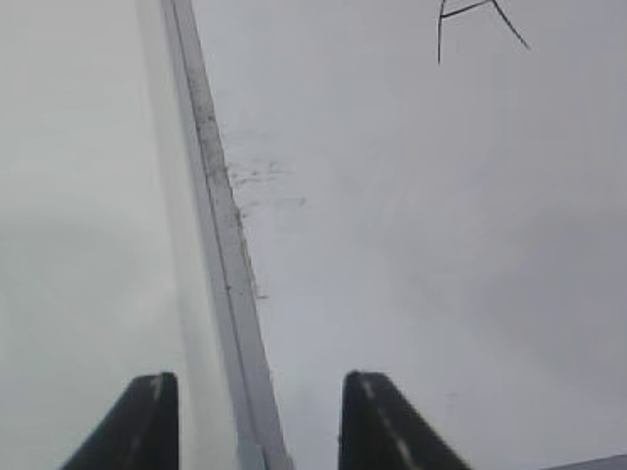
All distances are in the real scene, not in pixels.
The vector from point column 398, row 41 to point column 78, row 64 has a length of 19 cm.
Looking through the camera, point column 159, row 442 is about 10 cm away.
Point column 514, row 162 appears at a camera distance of 43 cm.
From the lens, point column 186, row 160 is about 43 cm away.
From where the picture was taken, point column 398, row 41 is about 48 cm away.
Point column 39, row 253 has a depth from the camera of 40 cm.
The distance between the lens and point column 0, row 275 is 39 cm.
